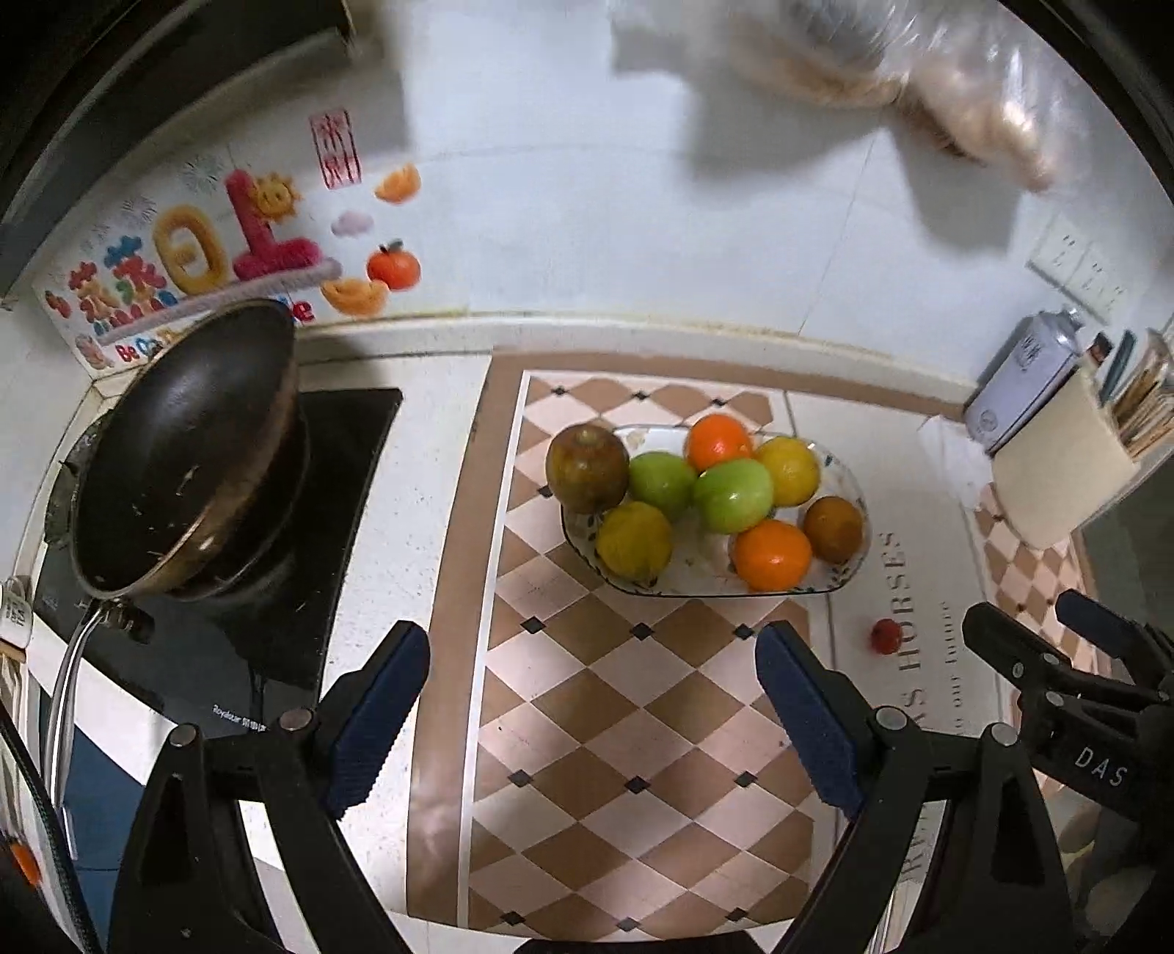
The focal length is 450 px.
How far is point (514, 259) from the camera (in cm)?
39.0
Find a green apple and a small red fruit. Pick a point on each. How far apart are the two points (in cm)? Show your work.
Green apple: at (735, 492), depth ~ 30.1 cm
Small red fruit: at (886, 630), depth ~ 30.7 cm
Gap across the image ~ 18.9 cm
Depth gap = 30.7 - 30.1 = 0.6 cm
Total distance = sqrt(gap across the image**2 + depth gap**2) = sqrt(18.9**2 + 0.6**2) = 18.9 cm
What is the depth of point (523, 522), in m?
0.377
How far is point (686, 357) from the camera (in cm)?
47.8
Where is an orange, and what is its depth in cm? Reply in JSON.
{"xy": [772, 555], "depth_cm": 30.2}
